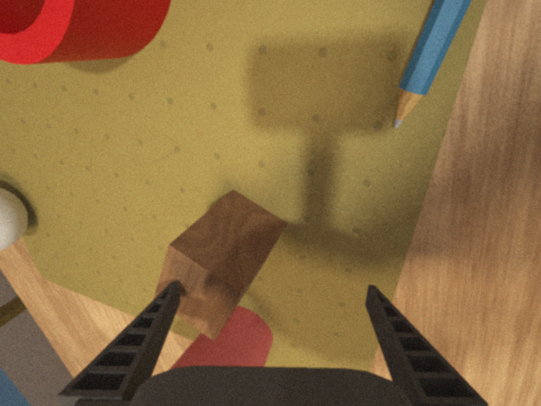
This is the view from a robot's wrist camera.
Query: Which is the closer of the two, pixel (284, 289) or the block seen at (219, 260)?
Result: The closer one is the block seen at (219, 260).
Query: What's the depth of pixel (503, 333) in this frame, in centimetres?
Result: Maybe 15 cm.
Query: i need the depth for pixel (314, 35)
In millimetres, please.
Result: Roughly 121 mm from the viewpoint.
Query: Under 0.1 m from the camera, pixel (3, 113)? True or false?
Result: false
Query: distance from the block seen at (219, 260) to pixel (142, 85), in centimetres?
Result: About 11 cm.
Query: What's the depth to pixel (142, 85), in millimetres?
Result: Somewhere near 163 mm.
